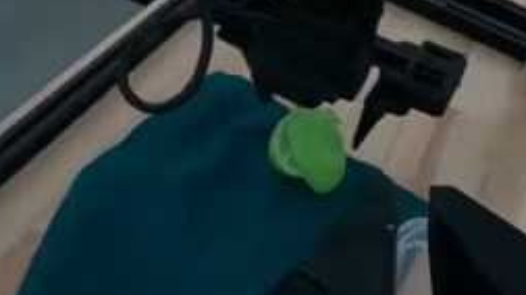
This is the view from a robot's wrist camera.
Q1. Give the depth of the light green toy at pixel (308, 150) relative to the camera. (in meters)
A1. 0.506 m

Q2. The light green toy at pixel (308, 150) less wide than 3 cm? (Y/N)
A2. N

